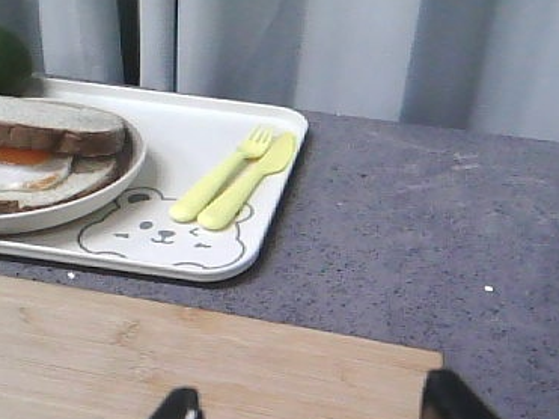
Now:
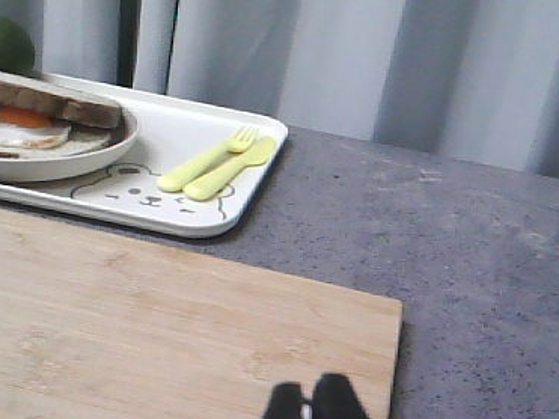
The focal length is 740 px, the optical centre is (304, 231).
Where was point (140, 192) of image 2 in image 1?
[152, 225]
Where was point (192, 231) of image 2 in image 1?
[208, 276]
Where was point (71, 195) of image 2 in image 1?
[78, 238]
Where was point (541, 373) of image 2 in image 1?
out of view
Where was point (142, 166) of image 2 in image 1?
[153, 190]
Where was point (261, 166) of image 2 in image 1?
[281, 173]
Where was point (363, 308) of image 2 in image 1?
[399, 368]
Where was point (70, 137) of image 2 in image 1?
[71, 170]
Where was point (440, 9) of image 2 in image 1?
out of view
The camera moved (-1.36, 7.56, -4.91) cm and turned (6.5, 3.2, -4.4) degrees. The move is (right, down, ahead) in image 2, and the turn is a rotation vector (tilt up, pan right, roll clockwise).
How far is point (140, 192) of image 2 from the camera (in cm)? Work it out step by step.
Match in image 1: (152, 225)
Lens distortion: small
With the camera's turn undone = (152, 225) rotated by (-6.5, -3.2, 4.4) degrees = (105, 296)
Disparity in y = 296 − 192 = 104 px
Pixels from centre = 296 − 231 = 65 px
Depth = (focal length × move down − pixels from centre × move ahead) / disparity = (740 × 7.56 − 65 × (-4.91)) / 104 = (5594.4 − (-319.15)) / 104 = 5913.55 / 104 = 56.9 cm
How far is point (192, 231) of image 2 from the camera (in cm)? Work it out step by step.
Match in image 1: (208, 276)
Lens distortion: small
With the camera's turn undone = (208, 276) rotated by (-6.5, -3.2, 4.4) degrees = (158, 353)
Disparity in y = 353 − 231 = 122 px
Pixels from centre = 353 − 231 = 122 px
Depth = (focal length × move down − pixels from centre × move ahead) / disparity = (740 × 7.56 − 122 × (-4.91)) / 122 = (5594.4 − (-599.02)) / 122 = 6193.42 / 122 = 50.8 cm
